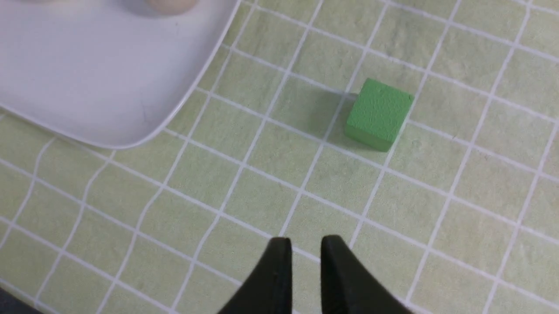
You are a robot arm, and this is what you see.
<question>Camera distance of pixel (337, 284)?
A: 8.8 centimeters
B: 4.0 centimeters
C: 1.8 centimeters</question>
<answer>A</answer>
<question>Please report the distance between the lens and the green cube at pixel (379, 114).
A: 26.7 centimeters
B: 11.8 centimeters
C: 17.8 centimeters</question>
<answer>A</answer>
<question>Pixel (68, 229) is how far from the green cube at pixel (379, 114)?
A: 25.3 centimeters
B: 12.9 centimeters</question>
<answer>A</answer>
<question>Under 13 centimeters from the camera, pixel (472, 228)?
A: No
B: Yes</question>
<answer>A</answer>
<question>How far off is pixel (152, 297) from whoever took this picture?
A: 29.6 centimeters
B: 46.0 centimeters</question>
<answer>A</answer>
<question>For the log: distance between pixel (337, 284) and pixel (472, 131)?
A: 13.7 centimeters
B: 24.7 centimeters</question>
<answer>B</answer>
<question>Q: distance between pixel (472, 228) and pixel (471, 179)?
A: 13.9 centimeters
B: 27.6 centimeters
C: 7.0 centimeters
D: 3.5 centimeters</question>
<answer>D</answer>
